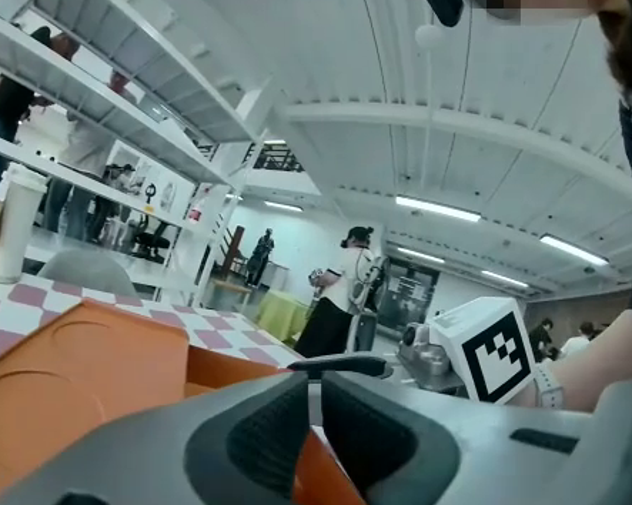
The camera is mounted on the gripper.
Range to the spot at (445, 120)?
It's about 64.8 inches away.
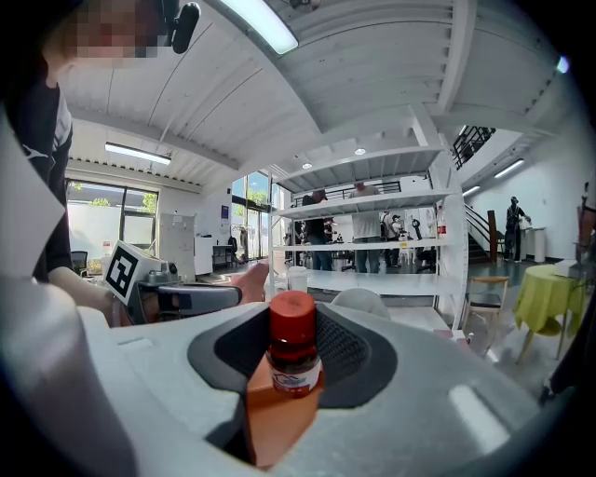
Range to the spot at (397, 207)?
It's about 56.5 inches away.
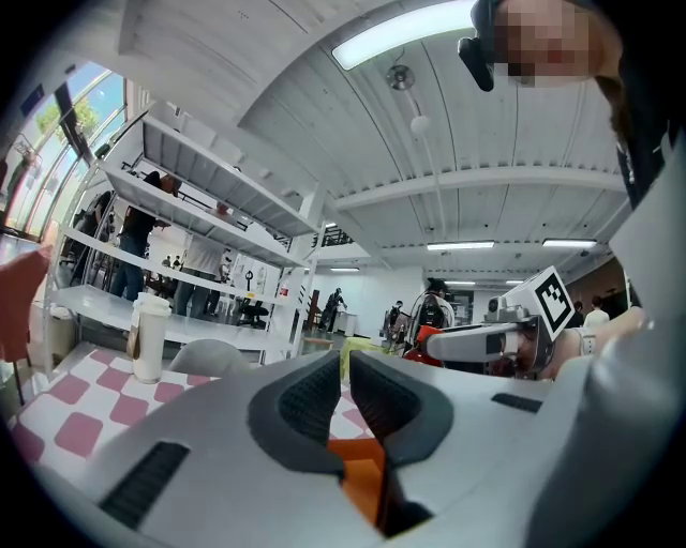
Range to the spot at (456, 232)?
It's about 110.3 inches away.
